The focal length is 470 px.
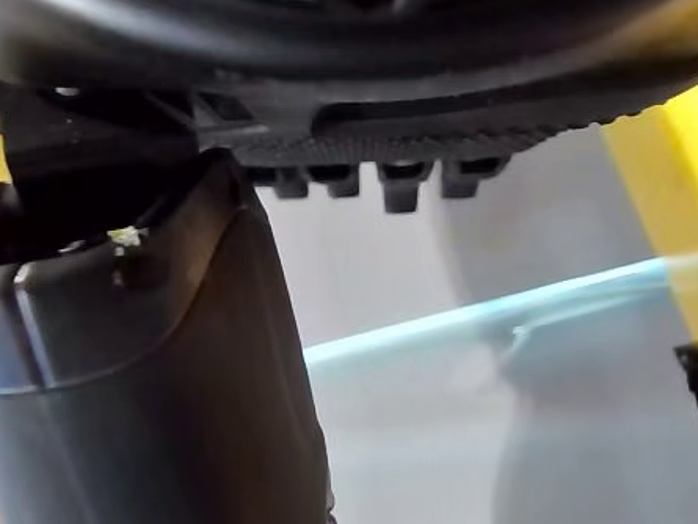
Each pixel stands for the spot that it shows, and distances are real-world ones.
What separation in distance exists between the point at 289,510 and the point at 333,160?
61 mm

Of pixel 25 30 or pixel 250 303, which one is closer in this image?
pixel 25 30

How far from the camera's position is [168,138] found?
6.8 cm

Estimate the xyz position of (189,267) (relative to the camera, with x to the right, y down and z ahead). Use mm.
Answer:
(-22, 1, 64)

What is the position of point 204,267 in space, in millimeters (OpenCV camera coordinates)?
(-21, 1, 67)

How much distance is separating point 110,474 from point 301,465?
1.31 inches

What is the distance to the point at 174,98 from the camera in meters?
0.066

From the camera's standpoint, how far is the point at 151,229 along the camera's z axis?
0.195ft

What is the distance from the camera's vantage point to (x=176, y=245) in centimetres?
6.2

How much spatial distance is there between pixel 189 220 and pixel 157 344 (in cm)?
1.7

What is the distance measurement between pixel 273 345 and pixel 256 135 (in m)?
0.036

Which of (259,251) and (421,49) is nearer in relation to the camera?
(421,49)

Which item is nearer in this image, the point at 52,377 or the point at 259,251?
the point at 52,377

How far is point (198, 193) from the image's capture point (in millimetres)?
66

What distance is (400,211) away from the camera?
0.110 m

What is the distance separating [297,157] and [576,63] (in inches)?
1.83

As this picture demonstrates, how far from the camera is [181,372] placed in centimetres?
6.3

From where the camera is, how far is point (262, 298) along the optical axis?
0.080 m

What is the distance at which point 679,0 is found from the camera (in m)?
0.056

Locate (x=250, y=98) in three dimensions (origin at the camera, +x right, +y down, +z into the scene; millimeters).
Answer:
(-13, -22, 62)
